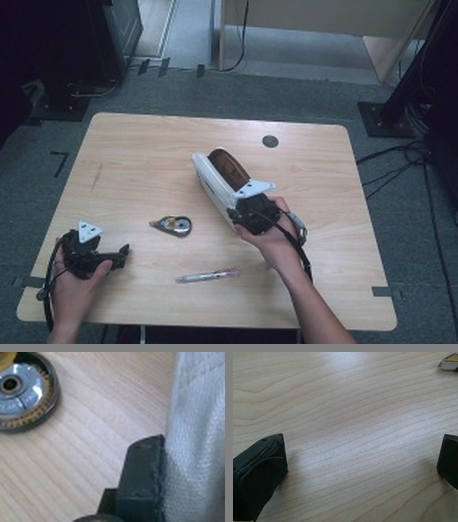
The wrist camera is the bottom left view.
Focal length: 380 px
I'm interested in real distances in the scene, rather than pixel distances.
Going straight from the spot at pixel (133, 387) to the spot at pixel (81, 494) covers 7.1 cm.
The spot at pixel (81, 494) lies at roughly 20.0 cm from the camera.
Between the spot at pixel (18, 459) and the spot at pixel (191, 433), the nearer to the camera turns out to be the spot at pixel (191, 433).
The distance from the camera to the spot at pixel (180, 394) is 9.1 cm.
Along the camera's viewing axis, the spot at pixel (26, 510) is 19.9 cm out.
Along the camera's viewing axis, the spot at pixel (26, 435) is 21.8 cm out.
The camera sees the spot at pixel (133, 387) at a depth of 22.7 cm.
